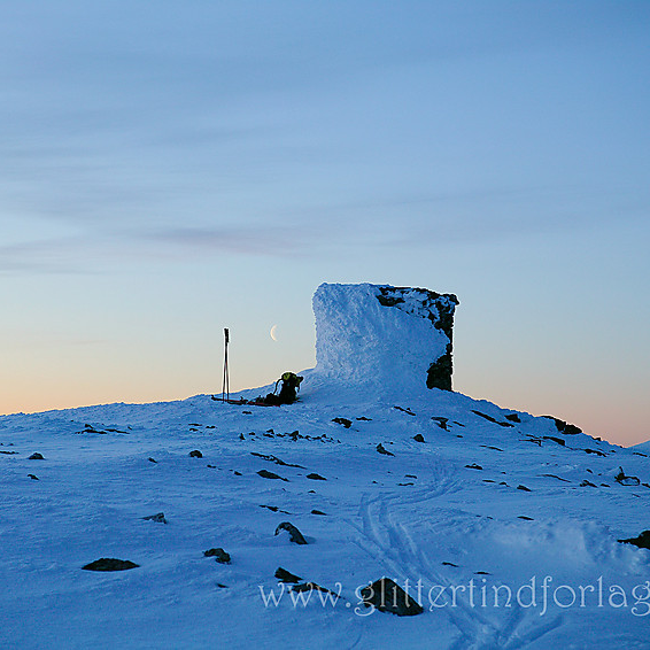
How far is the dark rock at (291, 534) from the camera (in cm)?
831.2
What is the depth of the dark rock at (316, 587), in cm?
645.3
